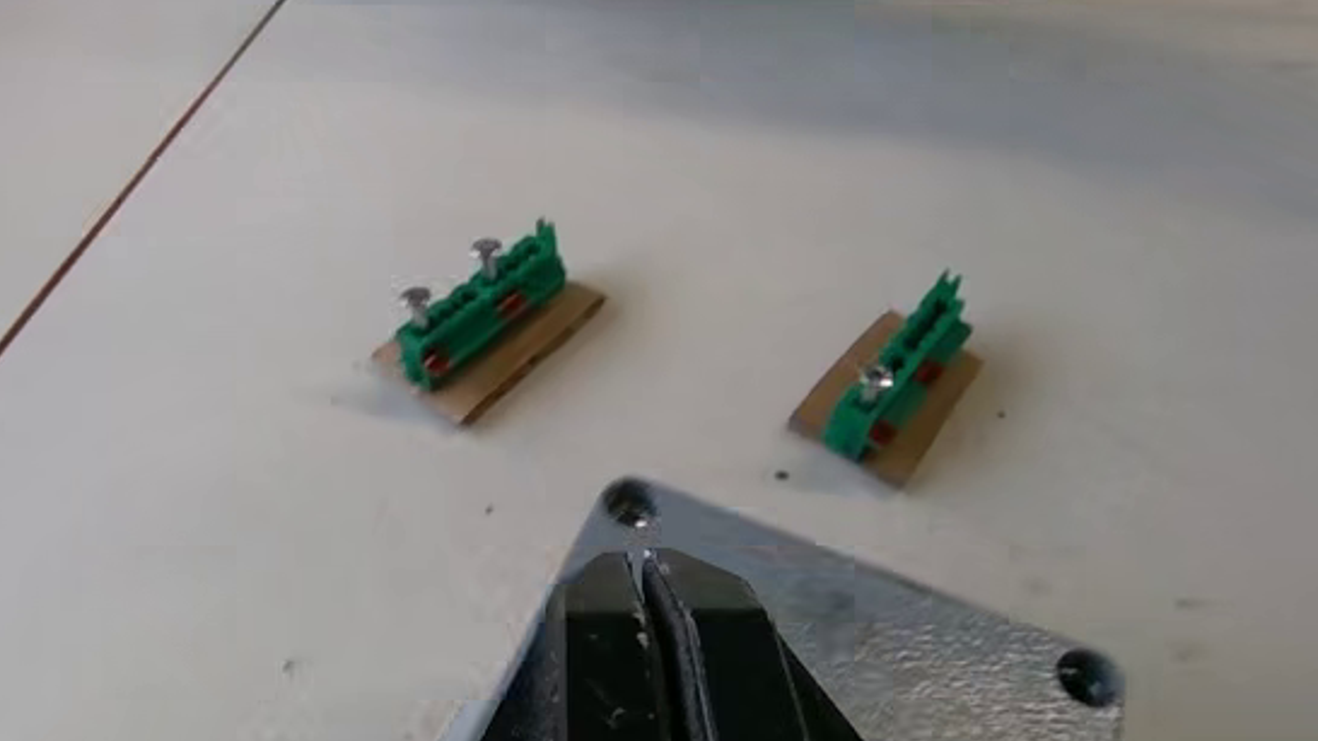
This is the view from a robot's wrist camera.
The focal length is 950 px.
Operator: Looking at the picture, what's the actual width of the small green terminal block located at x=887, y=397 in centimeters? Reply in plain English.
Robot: 1.3 cm, roughly.
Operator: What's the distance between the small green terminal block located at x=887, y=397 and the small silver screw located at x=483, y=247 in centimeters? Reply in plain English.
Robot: Around 9.1 cm, point to point.
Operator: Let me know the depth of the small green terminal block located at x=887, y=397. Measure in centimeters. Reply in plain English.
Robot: 19.5 cm.
